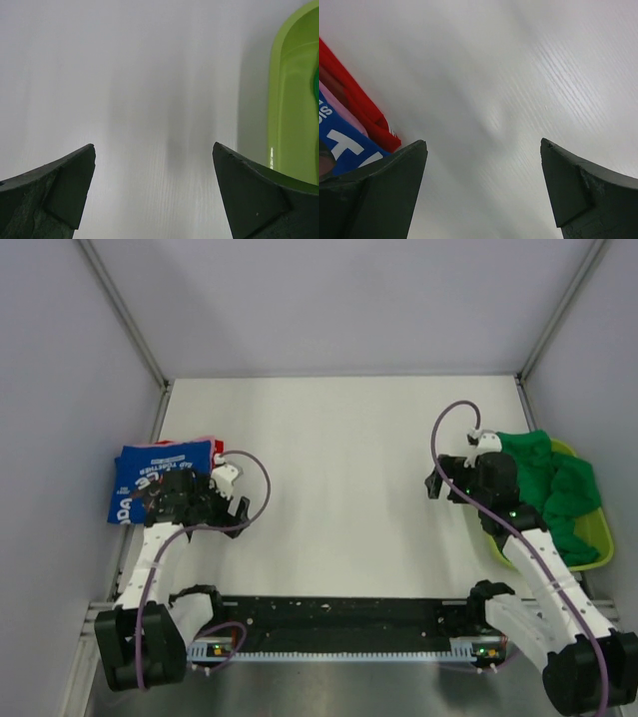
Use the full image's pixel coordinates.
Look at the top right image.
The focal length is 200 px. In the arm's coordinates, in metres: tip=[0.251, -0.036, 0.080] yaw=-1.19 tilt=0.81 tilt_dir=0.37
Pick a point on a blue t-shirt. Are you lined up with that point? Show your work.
Blue t-shirt: at (343, 145)
Where the gripper would land, going straight down: (482, 133)
Gap right in the image ≈ -0.110 m
Gap up in the image ≈ -0.001 m
Image right, in the arm's axes = (cos(yaw), sin(yaw)) = (cos(-1.19), sin(-1.19)) = (0.372, -0.928)
Image up, in the arm's axes = (-sin(yaw), cos(yaw)) = (0.928, 0.372)
Move = gap right · image right + gap up · image up = -0.110 · (0.372, -0.928) + (-0.001) · (0.928, 0.372) = (-0.042, 0.102) m
Target = tip + move = (0.251, -0.036) + (-0.042, 0.102) = (0.209, 0.066) m
Length of the move = √((-0.042)² + 0.102²) = 0.110 m
Lined up (within 0.02 m)? 0.110 ≥ 0.02, so no
